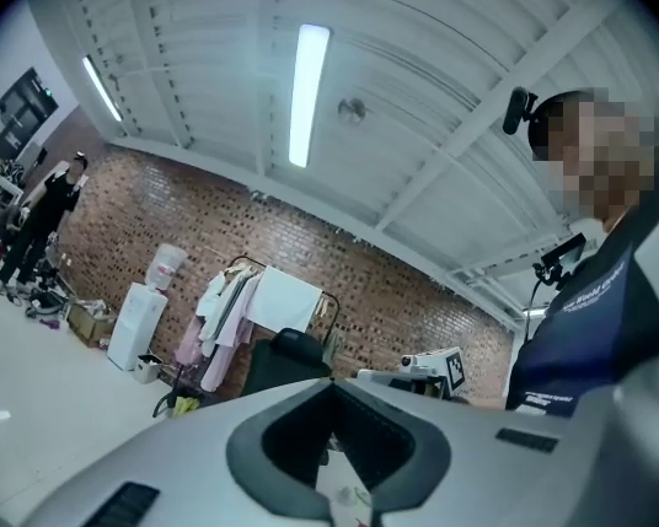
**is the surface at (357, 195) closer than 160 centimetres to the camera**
No.

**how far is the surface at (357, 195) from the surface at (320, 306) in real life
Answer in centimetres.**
154.9 centimetres.

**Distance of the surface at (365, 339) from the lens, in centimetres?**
196.7 centimetres.

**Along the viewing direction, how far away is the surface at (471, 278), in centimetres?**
223.9 centimetres.

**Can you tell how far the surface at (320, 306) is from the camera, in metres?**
1.574 metres.

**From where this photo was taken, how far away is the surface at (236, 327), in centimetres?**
117.4 centimetres.

